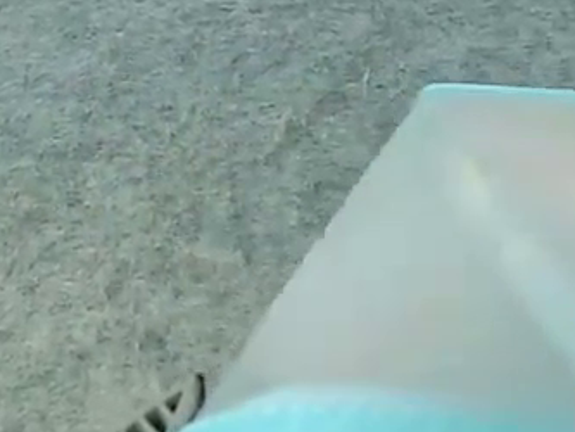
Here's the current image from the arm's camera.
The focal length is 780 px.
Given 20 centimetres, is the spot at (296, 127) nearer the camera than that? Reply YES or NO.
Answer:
NO
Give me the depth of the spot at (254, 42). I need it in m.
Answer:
0.306 metres
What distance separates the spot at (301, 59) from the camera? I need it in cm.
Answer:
29.5 centimetres
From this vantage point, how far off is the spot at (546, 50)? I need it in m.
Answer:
0.284 metres
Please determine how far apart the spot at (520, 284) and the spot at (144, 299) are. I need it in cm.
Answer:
11.0 centimetres
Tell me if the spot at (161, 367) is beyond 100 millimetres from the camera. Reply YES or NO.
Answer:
YES
